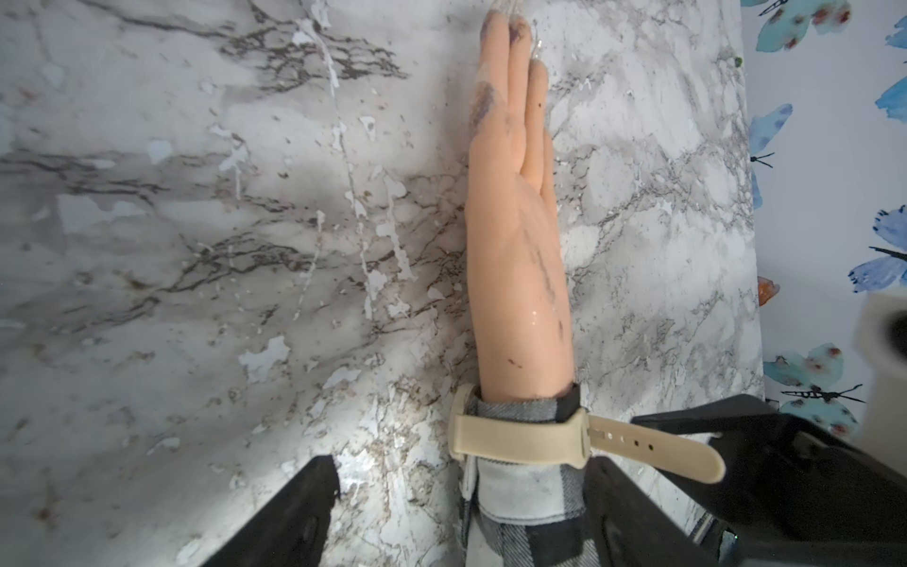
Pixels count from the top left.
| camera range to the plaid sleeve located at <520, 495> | 13.0 cm |
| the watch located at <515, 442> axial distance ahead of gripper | 2.4 cm |
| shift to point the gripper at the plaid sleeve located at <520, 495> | right by 2.6 cm, down by 4.2 cm |
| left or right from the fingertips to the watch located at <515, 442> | right |
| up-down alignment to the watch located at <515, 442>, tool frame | down by 2.0 cm |
